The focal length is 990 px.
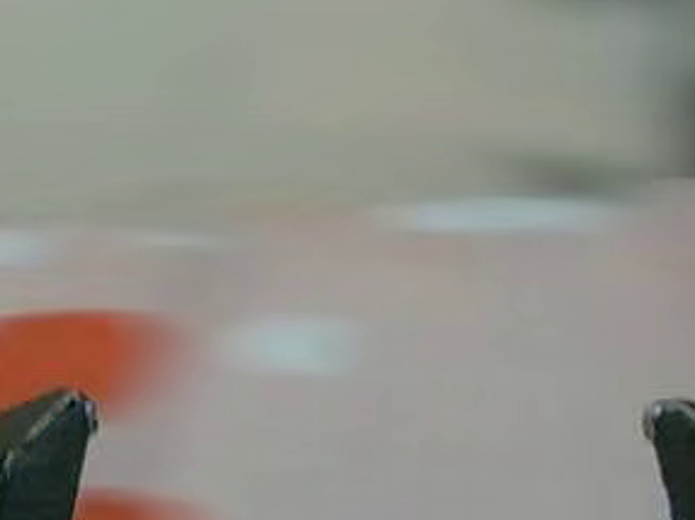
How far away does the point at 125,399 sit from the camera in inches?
10.36

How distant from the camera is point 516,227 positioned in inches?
11.01

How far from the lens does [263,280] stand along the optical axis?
0.931ft

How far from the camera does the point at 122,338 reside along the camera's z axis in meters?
0.279
